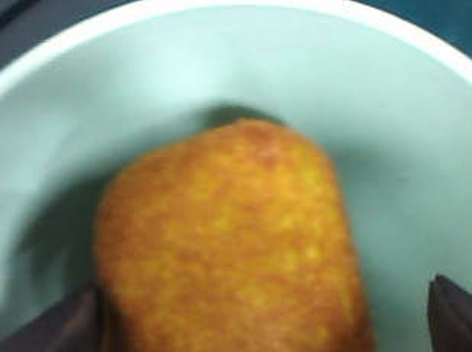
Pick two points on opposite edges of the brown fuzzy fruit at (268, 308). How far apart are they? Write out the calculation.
True span: about 4.8 cm
Edge pixels: (103, 314), (368, 305)
Span in the image = sqrt((368 - 103)^2 + (314 - 305)^2) = 265 px
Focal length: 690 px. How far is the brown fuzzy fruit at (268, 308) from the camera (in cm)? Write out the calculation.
Depth = focal length * true span / span in the image = 690 * 4.8 / 265 = 12.5 cm
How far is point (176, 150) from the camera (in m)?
0.133
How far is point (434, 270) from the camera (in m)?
0.157
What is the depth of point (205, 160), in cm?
12.8
